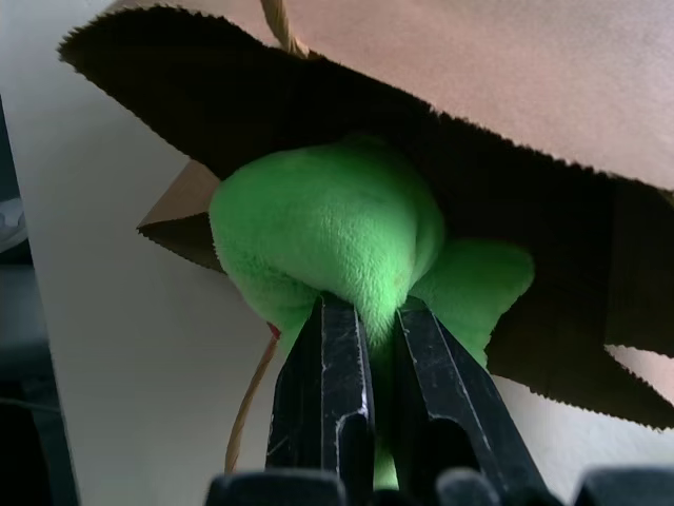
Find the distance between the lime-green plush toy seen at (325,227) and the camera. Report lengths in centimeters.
8.0 centimeters

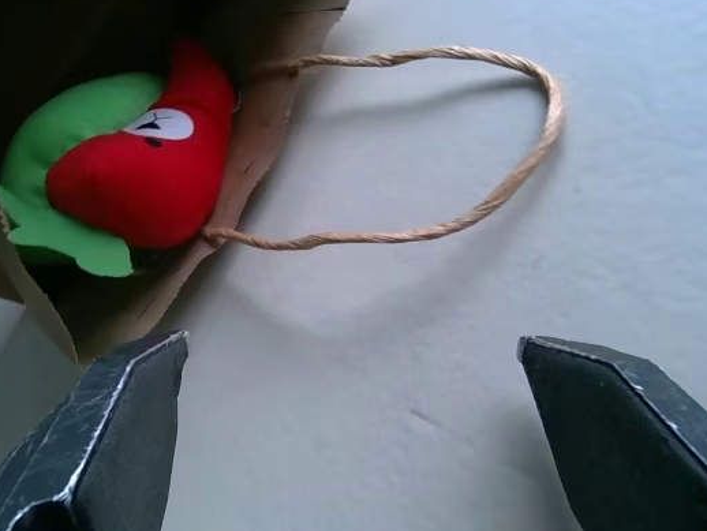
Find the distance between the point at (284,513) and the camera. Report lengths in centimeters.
12.9 centimeters

